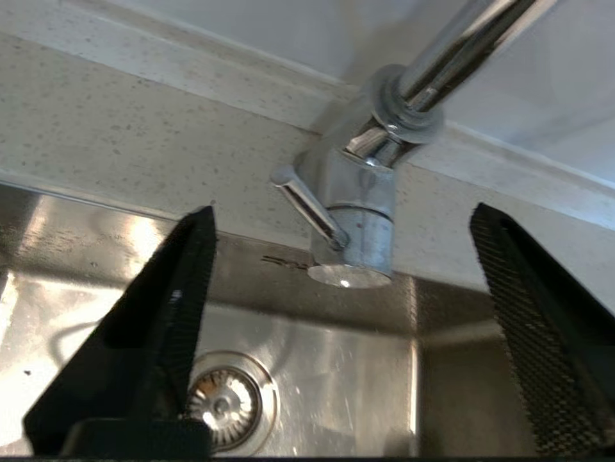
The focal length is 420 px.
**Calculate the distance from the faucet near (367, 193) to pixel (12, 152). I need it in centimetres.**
It's about 20.3 cm.

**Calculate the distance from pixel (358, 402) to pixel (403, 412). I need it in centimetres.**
It's about 6.1 cm.

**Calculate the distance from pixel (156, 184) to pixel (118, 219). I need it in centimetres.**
It's about 3.5 cm.

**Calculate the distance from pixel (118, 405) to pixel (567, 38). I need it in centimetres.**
It's about 26.4 cm.

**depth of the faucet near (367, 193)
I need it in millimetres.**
The faucet near (367, 193) sits about 217 mm away.

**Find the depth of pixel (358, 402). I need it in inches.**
20.1 in from the camera.

